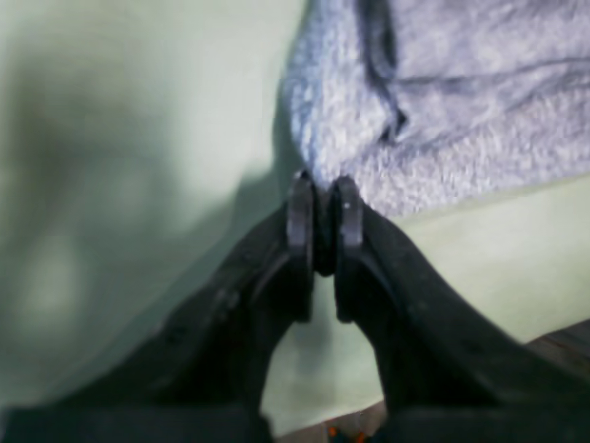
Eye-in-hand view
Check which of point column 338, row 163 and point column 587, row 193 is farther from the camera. Point column 587, row 193
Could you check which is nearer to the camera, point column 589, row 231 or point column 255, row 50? Point column 255, row 50
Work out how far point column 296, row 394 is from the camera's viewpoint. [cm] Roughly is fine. Approximately 15 cm
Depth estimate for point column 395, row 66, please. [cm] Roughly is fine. Approximately 12 cm
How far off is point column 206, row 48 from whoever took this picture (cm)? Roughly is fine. Approximately 12 cm
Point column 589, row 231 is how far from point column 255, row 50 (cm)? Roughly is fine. Approximately 20 cm
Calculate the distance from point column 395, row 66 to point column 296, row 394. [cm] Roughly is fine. Approximately 15 cm
